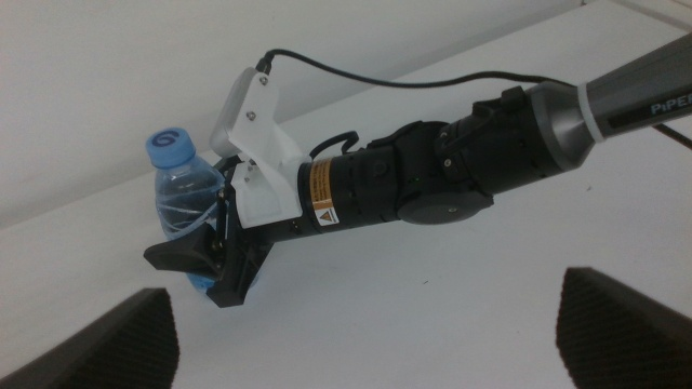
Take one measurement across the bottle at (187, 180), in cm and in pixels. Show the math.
Actual size: about 7.7 cm
Edge pixels: (179, 128), (195, 228)
Size in pixels = sqrt((195 - 179)^2 + (228 - 128)^2) = 101 px
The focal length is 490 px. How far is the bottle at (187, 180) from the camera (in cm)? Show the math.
Distance = focal length * actual size / size in pixels = 490 * 7.7 / 101 = 37.4 cm
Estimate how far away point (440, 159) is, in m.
0.322
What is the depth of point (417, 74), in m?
0.712
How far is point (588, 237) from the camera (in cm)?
51.1
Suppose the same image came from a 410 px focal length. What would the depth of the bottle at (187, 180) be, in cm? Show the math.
Distance = focal length * actual size / size in pixels = 410 * 7.7 / 101 = 31.3 cm
